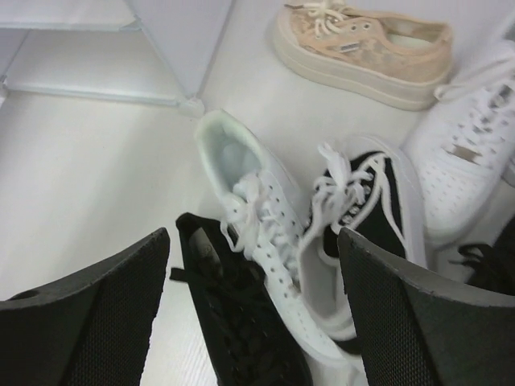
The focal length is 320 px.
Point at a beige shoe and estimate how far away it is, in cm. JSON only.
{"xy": [390, 58], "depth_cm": 35.4}
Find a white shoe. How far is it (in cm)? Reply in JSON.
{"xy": [460, 149], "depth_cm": 29.7}
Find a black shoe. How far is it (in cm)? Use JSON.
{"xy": [253, 350], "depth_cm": 29.5}
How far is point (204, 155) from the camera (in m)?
0.334
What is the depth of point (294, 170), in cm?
40.5
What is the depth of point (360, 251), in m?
0.114
